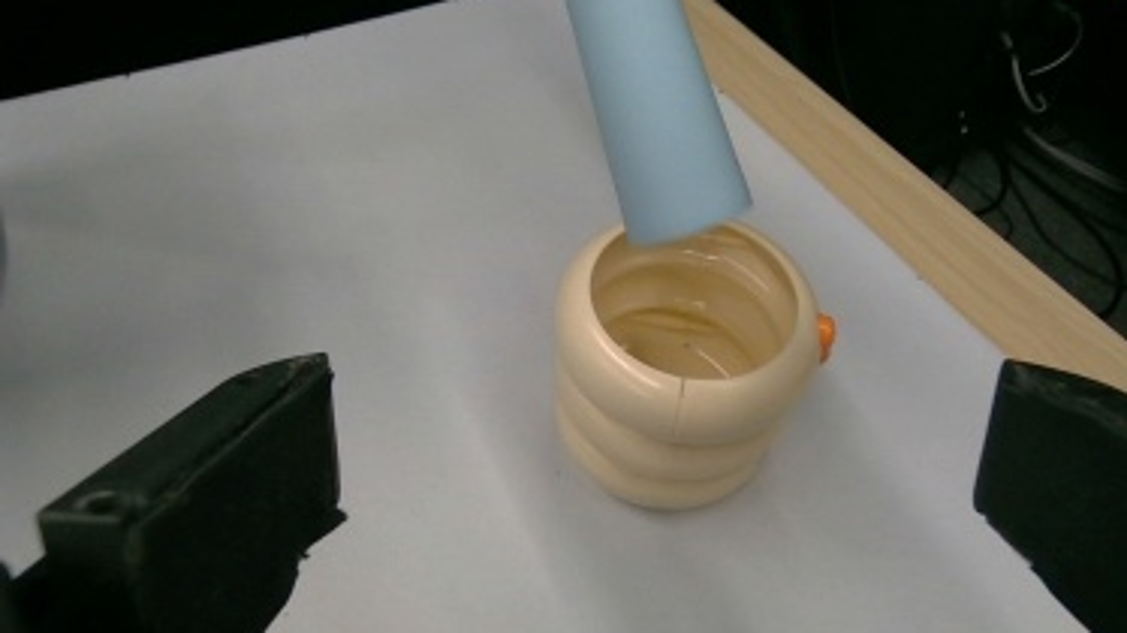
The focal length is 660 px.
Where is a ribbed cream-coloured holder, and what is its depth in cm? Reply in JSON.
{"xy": [691, 339], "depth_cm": 29.8}
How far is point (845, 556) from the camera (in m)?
0.287
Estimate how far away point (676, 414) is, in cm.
22.6
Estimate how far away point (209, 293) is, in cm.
35.5
